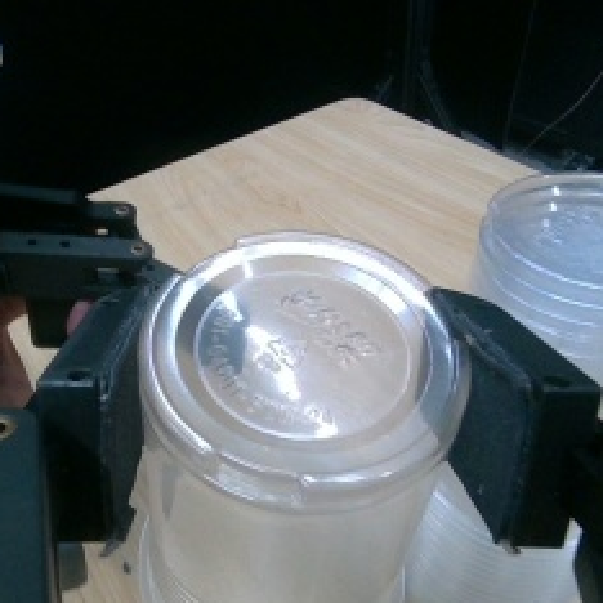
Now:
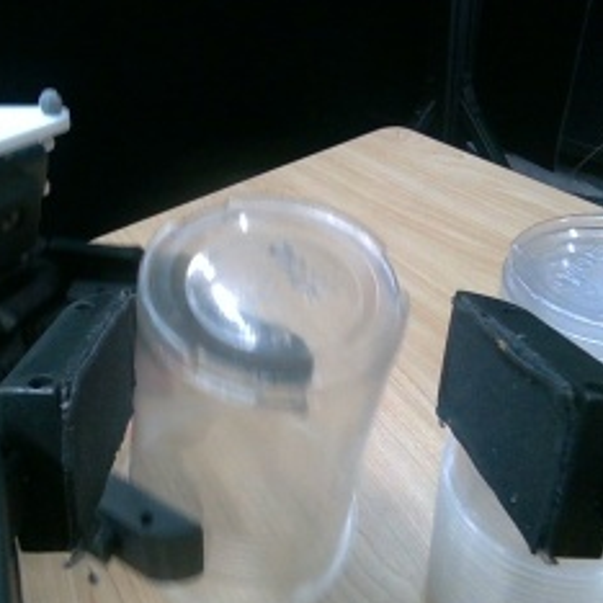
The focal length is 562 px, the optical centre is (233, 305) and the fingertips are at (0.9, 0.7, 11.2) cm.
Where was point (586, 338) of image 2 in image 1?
[568, 300]
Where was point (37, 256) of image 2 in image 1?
out of view
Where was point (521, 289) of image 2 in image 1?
[502, 249]
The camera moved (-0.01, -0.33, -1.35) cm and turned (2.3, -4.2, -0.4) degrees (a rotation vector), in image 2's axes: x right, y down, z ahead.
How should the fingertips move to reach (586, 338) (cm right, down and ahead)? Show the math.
Same point in image 1: (568, 300)
Lens distortion: small
Corrected for the turn = (568, 300) rotated by (-2.3, 4.2, 0.4) degrees = (627, 325)
Shift in x = 627 - 586 = 41 px
Pixels from centre = 627 - 233 = 394 px
Depth = (focal length · move right - pixels from centre · move ahead) / shift = (562 · (-0.01) - 394 · (-1.35)) / 41 = (-5.62 - (-531.9)) / 41 = 526.28 / 41 = 12.8 cm
Right of the camera = (x - centre x) · depth / focal length = (586 - 233) · 12.8 / 562 = 8.0 cm
Down from the camera = (y - centre y) · depth / focal length = (338 - 305) · 12.8 / 562 = 0.8 cm
Offset = (right, down, depth) - fingertips = (8.0, 0.8, 12.8) - (0.9, 0.7, 11.2) = (7.1, 0.1, 1.6) cm
If I closed now, would that point be between the fingertips? no
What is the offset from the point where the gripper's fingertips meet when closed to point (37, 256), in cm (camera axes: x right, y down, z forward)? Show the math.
Same point in image 1: out of view, so can't triangulate
Estimated depth ≈ 20.1 cm
Right of the camera = (x - centre x) · depth / focal length = (37 - 233) · 20.1 / 562 = -7.0 cm
Down from the camera = (y - centre y) · depth / focal length = (256 - 305) · 20.1 / 562 = -1.8 cm
Offset = (right, down, depth) - fingertips = (-7.0, -1.8, 20.1) - (0.9, 0.7, 11.2) = (-7.9, -2.5, 8.9) cm
If I closed now, would that point be between the fingertips? no
